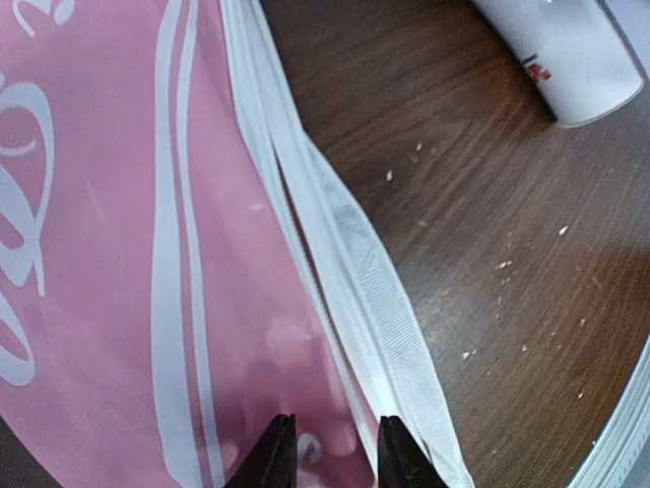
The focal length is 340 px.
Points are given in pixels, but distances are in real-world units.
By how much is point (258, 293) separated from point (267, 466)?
0.05 m

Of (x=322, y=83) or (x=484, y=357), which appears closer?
(x=322, y=83)

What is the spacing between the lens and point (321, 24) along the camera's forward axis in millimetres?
134

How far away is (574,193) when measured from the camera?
0.18 meters

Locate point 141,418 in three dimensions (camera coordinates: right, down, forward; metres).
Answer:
(-0.062, 0.053, 0.090)

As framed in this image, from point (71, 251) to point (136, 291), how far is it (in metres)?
0.03

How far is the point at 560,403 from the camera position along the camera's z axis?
17.5cm

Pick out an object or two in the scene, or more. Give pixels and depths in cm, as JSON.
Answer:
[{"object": "brown table", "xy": [508, 264], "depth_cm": 16.0}]

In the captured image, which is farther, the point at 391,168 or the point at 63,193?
the point at 391,168

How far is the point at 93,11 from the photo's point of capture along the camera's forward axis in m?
0.09

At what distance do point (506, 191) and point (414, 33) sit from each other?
96mm

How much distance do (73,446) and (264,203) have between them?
0.12 meters

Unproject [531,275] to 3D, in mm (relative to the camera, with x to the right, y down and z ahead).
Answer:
(108, 11, 166)

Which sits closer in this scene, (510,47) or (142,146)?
(142,146)

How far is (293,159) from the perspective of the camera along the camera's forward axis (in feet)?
0.38

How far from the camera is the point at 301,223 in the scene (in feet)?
0.37

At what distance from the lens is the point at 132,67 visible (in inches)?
3.73

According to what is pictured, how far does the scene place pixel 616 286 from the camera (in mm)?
201
